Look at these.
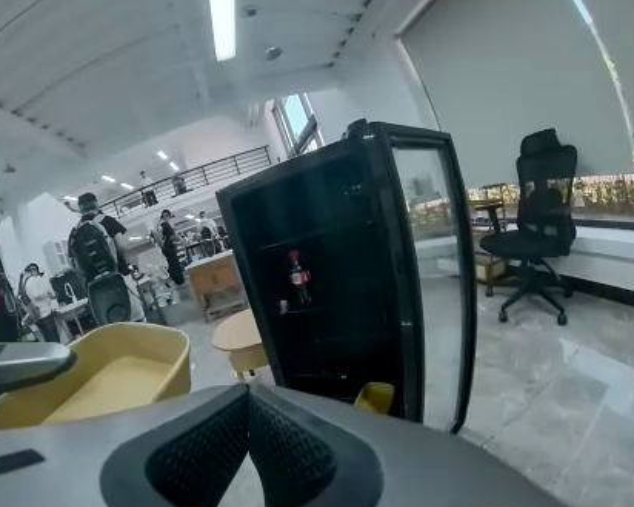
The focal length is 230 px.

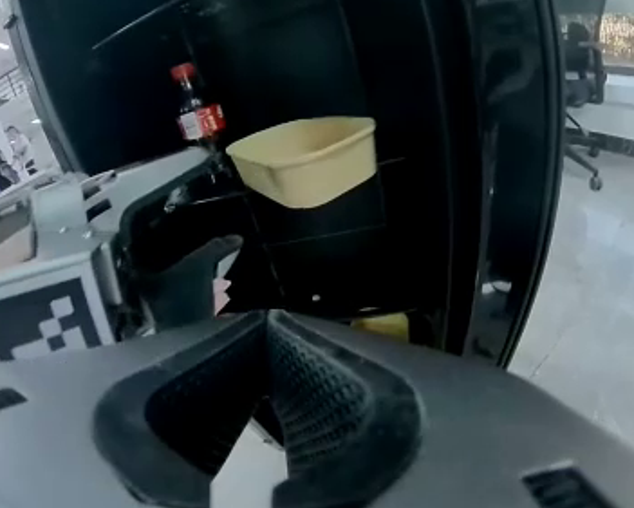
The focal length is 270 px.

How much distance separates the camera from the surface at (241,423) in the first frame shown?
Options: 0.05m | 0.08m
0.08m

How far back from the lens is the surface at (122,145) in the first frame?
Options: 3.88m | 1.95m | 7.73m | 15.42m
1.95m

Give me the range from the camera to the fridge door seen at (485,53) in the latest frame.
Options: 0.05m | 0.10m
0.10m

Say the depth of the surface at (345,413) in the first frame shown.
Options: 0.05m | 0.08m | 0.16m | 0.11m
0.08m

